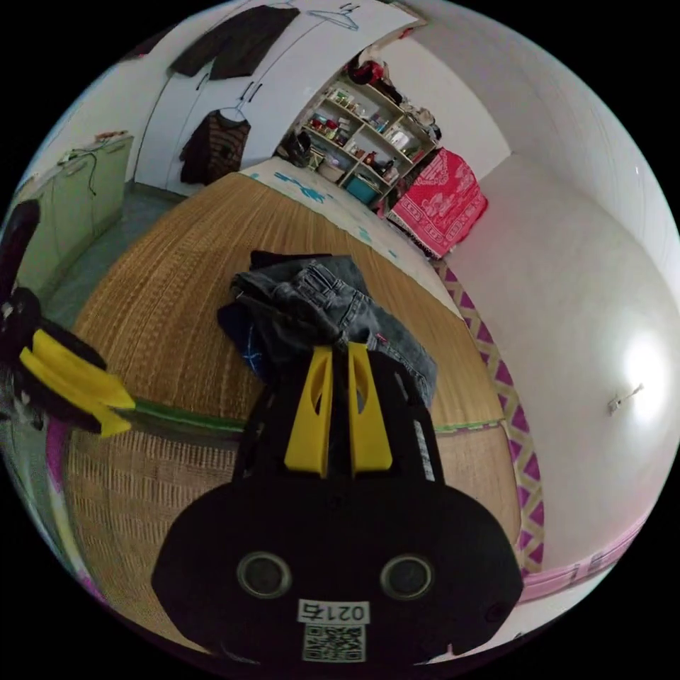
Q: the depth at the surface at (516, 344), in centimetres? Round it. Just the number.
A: 145
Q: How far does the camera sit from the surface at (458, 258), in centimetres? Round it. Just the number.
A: 210
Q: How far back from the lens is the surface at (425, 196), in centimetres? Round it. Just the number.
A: 173
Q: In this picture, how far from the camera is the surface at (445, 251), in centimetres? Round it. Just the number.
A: 218
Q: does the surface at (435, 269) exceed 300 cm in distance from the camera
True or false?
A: false
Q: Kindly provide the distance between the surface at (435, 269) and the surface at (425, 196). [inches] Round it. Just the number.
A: 37
